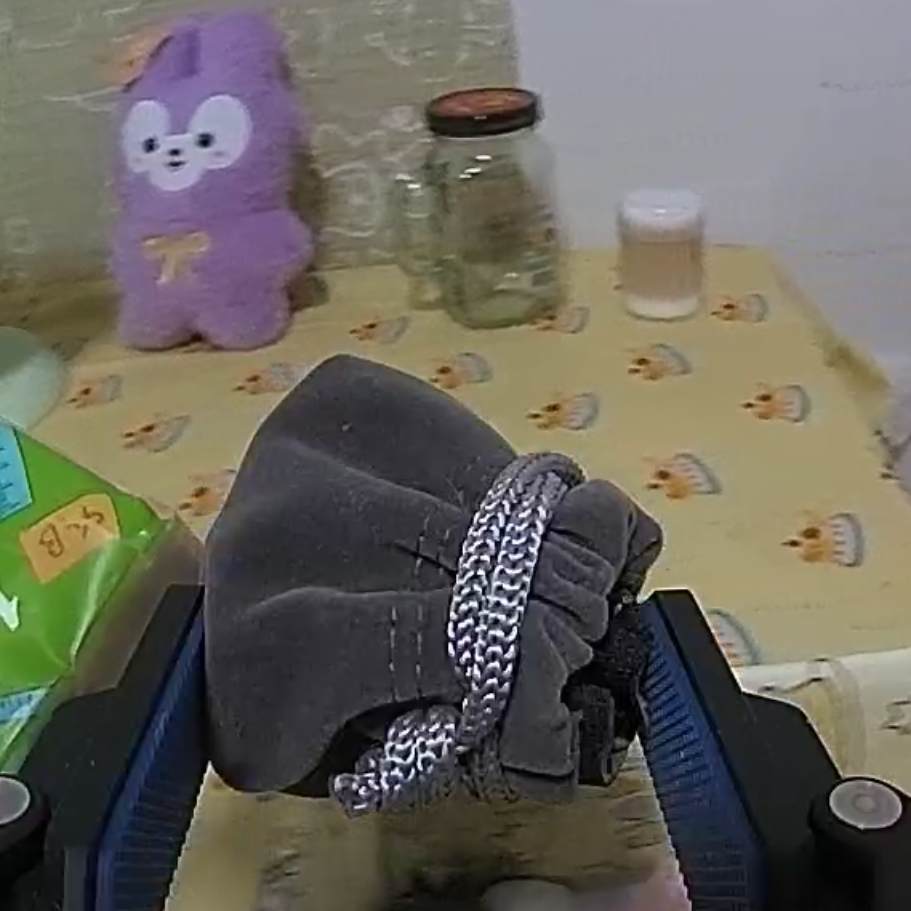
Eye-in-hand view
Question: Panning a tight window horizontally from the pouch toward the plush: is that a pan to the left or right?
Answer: Left.

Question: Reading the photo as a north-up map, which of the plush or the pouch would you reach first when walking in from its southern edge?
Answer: The pouch.

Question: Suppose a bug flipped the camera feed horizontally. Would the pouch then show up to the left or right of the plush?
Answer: Left.

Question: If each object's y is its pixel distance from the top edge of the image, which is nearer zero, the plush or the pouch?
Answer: The plush.

